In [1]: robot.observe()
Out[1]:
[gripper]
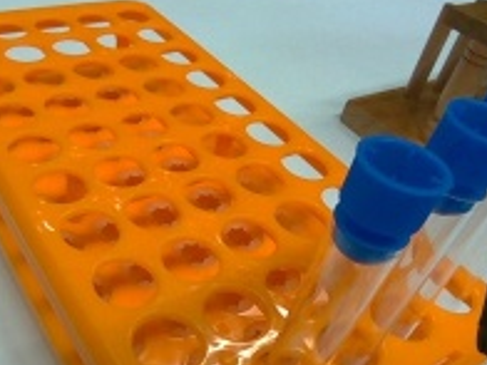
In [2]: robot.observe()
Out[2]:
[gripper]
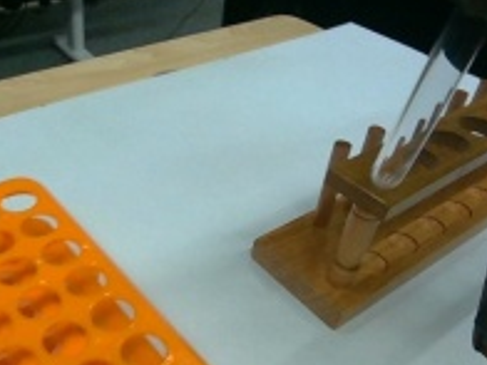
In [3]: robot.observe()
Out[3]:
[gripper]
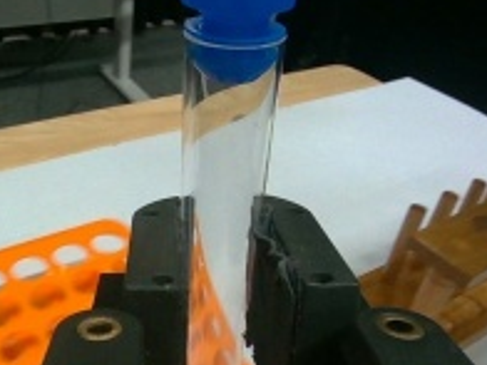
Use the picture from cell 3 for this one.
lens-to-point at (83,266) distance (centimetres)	26.7
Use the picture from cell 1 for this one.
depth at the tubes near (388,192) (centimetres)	9.1
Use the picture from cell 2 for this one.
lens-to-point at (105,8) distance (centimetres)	233.4
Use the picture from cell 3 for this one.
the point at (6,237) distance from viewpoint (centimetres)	34.1
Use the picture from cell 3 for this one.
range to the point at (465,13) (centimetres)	122.6
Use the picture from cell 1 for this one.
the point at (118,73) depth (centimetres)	23.7
